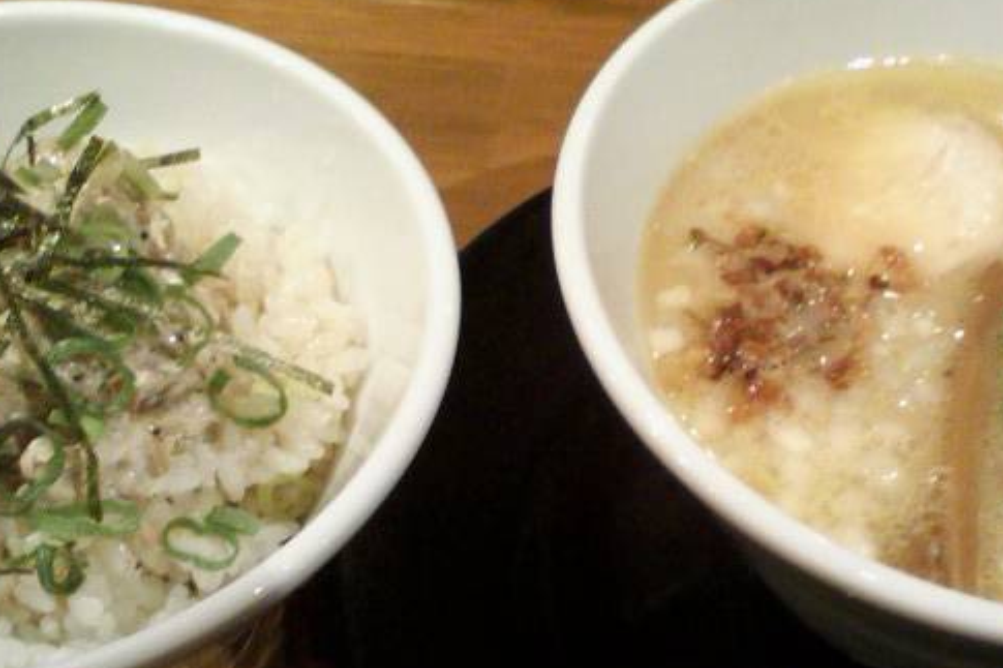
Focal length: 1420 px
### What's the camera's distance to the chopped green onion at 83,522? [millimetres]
Maybe 264mm.

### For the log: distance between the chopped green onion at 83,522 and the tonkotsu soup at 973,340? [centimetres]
About 18.9cm apart.

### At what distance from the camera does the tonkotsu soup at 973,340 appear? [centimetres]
About 31.7cm from the camera.

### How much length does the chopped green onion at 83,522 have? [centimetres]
About 2.0cm, I think.

